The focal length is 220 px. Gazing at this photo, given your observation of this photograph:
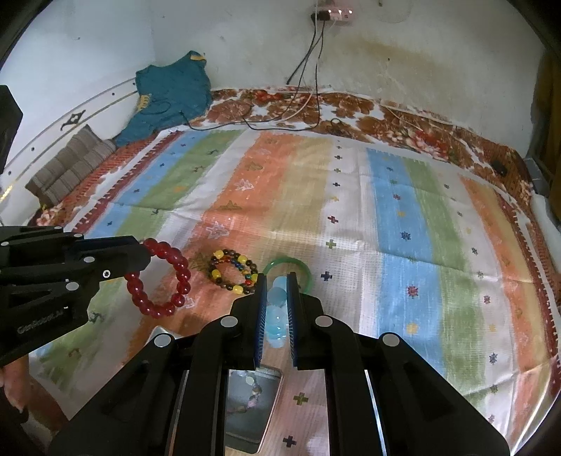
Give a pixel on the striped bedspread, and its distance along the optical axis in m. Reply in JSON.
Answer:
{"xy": [403, 218], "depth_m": 0.381}

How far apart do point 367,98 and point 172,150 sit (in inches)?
30.85

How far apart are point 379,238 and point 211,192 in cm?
34.0

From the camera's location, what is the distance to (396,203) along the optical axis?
41.1cm

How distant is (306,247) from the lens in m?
0.34

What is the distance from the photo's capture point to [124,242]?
0.397ft

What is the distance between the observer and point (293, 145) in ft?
1.85

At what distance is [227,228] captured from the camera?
36.6 centimetres

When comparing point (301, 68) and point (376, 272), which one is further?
point (301, 68)

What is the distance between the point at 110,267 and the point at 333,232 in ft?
1.05

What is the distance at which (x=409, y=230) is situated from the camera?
35.9 cm

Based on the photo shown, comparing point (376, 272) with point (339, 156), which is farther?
point (339, 156)

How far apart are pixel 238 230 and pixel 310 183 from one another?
187 millimetres

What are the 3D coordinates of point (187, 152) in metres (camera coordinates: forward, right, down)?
(0.559, -0.269, -0.222)

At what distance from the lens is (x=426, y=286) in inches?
10.99

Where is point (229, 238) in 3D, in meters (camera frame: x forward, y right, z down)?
(0.353, -0.084, 0.015)

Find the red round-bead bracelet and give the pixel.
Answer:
(160,279)

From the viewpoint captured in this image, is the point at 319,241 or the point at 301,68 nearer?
the point at 319,241

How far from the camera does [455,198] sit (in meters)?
0.43
